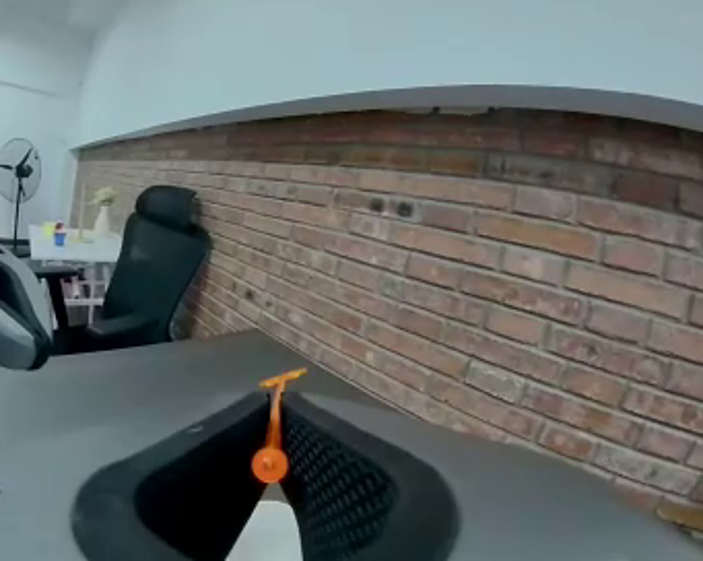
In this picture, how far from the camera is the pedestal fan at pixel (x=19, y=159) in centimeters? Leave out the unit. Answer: 226.9
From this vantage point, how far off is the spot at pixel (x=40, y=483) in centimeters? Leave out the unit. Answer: 24.9
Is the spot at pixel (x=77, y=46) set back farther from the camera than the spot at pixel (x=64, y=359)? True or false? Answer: True
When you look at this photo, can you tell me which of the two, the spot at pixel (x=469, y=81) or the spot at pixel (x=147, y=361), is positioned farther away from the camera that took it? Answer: spot at pixel (x=147, y=361)
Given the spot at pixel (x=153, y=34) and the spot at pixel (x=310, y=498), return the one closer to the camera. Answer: spot at pixel (x=310, y=498)
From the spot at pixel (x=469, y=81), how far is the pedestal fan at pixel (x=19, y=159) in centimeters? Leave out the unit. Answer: 467.6
